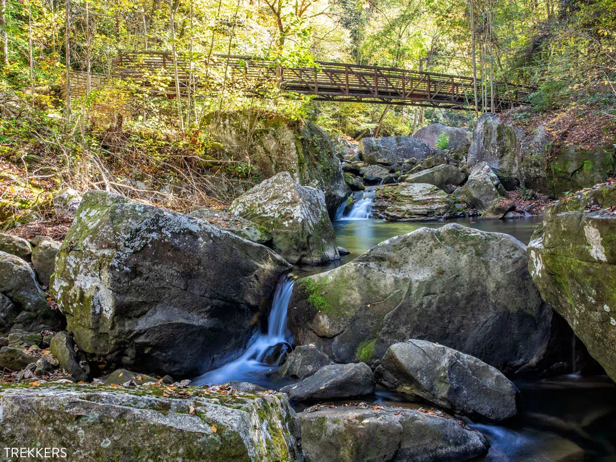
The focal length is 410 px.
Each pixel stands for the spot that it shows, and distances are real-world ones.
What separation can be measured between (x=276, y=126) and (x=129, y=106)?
182 inches

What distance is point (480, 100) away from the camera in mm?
24255

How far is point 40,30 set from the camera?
12398 millimetres

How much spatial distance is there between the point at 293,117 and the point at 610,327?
11.3m

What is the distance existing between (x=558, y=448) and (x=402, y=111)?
36861mm

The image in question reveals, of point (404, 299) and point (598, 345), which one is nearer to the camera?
point (598, 345)

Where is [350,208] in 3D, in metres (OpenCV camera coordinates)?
(1.74, -0.94, 16.93)

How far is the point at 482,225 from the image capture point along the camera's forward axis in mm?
13467

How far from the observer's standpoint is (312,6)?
20.4m

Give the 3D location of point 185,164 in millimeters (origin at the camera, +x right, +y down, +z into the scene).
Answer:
(-3797, -2040, 12581)

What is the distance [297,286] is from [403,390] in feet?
6.79

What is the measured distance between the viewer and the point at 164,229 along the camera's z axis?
201 inches

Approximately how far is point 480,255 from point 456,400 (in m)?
2.04

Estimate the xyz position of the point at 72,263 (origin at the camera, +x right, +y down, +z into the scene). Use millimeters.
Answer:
(-2912, 402, 5002)

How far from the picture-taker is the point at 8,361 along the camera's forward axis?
175 inches

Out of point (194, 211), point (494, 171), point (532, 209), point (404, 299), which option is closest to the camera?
point (404, 299)

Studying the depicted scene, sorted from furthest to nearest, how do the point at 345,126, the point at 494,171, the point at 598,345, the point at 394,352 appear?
the point at 345,126, the point at 494,171, the point at 394,352, the point at 598,345

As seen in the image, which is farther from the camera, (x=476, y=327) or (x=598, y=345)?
(x=476, y=327)

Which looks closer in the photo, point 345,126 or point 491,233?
point 491,233

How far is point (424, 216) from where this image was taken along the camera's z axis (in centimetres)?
1612

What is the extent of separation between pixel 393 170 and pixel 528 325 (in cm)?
1832

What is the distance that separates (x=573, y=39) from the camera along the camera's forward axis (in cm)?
1416

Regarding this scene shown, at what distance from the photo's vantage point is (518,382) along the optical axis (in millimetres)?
4748
